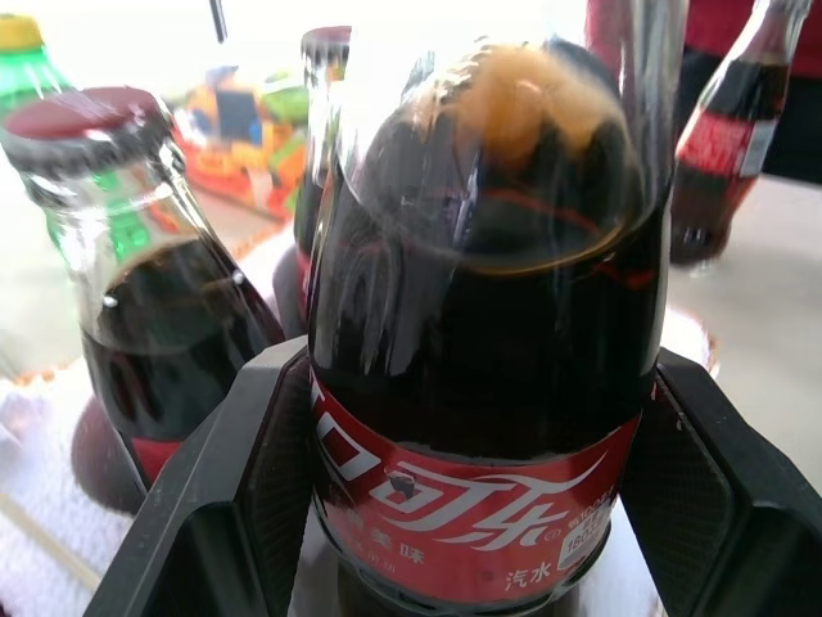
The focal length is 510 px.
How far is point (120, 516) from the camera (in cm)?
13.4
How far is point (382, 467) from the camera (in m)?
0.07
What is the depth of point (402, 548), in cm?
6.9
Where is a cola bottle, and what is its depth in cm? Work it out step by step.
Position in the image: (726, 138)
Edge pixels: (691, 114), (770, 142)
Size in the image = √((770 − 691)² + (142 − 114)²) = 84 px
Physical size ≈ 5.1 cm
Depth = focal length × physical size / size in the image = 510 × 5.1 / 84 = 31.0 cm
